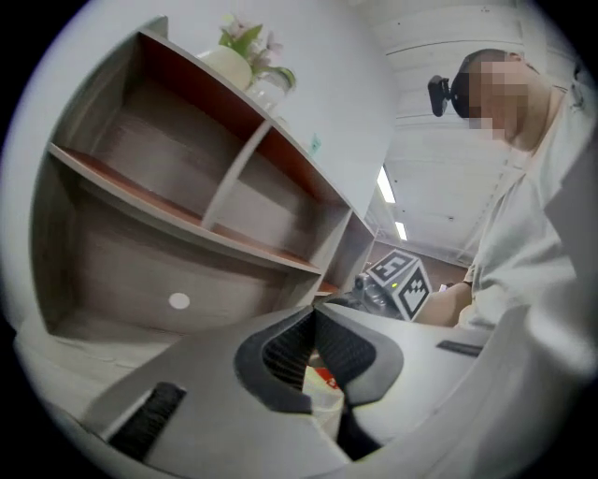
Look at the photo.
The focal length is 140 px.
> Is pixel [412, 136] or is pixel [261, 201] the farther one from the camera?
pixel [412, 136]
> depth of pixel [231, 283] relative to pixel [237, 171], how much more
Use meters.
0.156
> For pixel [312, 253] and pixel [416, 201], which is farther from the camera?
pixel [416, 201]
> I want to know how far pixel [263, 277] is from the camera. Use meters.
0.415
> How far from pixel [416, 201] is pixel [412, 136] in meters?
1.546
